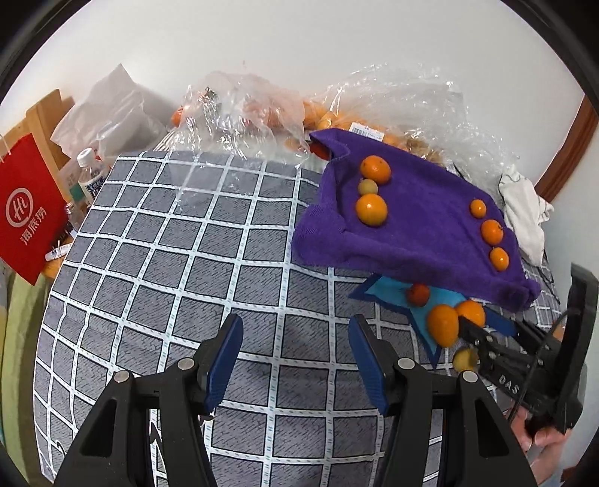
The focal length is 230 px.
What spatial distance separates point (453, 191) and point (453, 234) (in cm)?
10.6

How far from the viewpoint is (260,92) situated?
0.266 metres

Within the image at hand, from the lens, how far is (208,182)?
9.30 inches

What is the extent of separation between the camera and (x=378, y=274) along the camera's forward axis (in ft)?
0.688

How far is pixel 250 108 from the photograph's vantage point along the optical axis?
0.256m

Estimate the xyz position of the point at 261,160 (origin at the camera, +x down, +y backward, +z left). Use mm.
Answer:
(-122, -263, 42)

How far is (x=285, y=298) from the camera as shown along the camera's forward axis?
0.181m

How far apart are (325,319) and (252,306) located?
0.193 feet

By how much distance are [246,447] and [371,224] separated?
9.03 inches

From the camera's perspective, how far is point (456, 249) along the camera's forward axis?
0.824 feet

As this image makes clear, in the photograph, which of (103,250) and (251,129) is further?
(251,129)

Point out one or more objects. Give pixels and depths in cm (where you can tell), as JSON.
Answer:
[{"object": "mat", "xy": [401, 296], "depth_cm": 20.4}, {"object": "grey checked tablecloth", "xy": [187, 243], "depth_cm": 19.5}, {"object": "red bag", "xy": [26, 213]}]

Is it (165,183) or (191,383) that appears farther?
(165,183)

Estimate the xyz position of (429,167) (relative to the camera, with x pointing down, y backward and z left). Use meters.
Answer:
(-0.149, -0.305, -0.215)

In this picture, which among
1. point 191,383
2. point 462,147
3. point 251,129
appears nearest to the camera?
point 191,383

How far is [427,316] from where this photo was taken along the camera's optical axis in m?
0.195

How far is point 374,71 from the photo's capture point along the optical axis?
0.275 metres

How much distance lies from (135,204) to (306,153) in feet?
0.765
